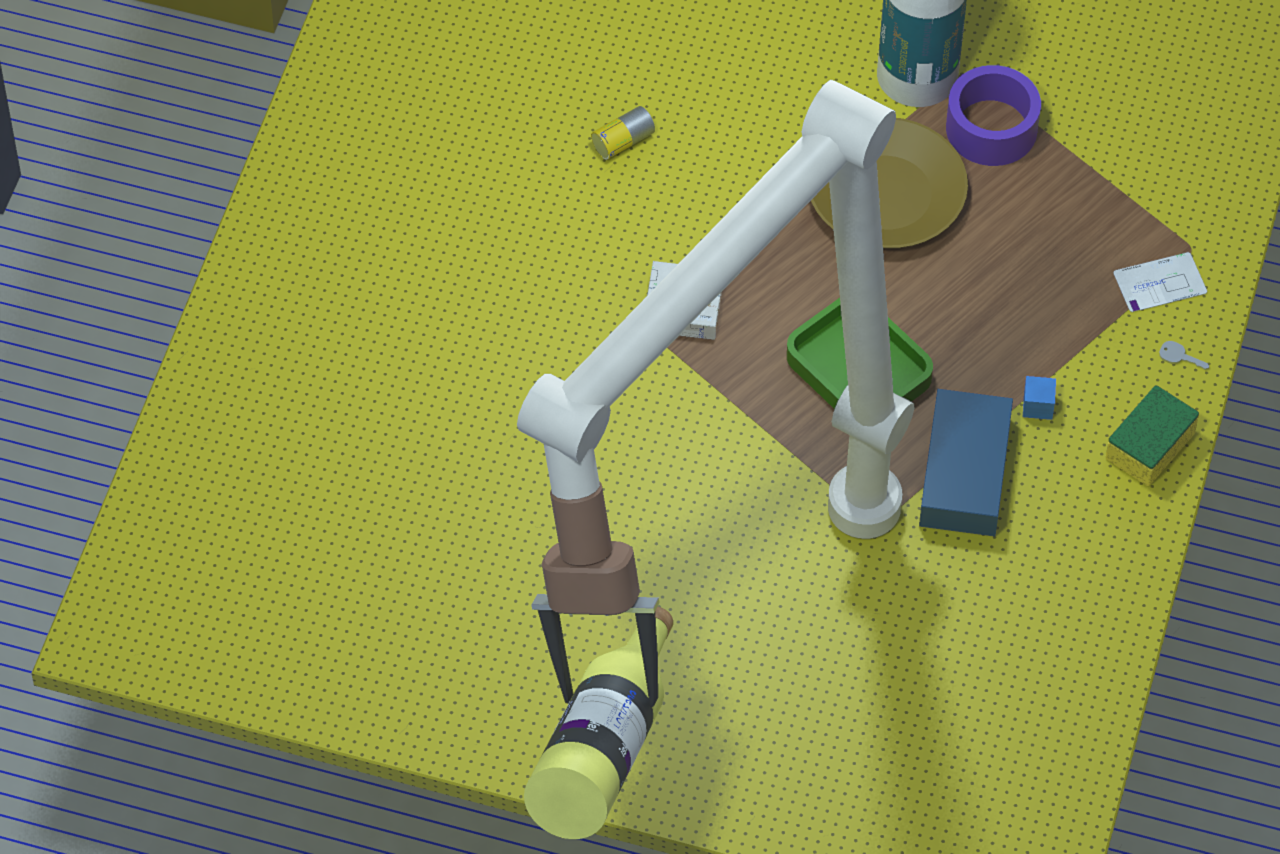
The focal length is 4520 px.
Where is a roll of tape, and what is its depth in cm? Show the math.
Location: (993, 89)
Edge pixels: (986, 165), (1000, 66)
Size in the image = √((1000 − 986)² + (165 − 66)²) = 100 px
Actual size ≈ 11.0 cm
Distance = focal length × actual size / size in the image = 4520 × 11.0 / 100 = 497.2 cm
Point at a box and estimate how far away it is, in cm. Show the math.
Location: (966, 462)
Edge pixels: (928, 457), (1003, 467)
Size in the image = √((1003 − 928)² + (467 − 457)²) = 76 px
Actual size ≈ 7.7 cm
Distance = focal length × actual size / size in the image = 4520 × 7.7 / 76 = 457.9 cm
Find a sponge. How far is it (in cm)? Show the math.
Location: (1152, 435)
Edge pixels: (1122, 469), (1181, 401)
Size in the image = √((1181 − 1122)² + (469 − 401)²) = 90 px
Actual size ≈ 9.3 cm
Distance = focal length × actual size / size in the image = 4520 × 9.3 / 90 = 467.1 cm
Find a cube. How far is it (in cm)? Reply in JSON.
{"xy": [1039, 397], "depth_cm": 462.0}
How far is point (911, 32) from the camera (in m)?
4.749
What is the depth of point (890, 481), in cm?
456.0
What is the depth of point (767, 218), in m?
3.880
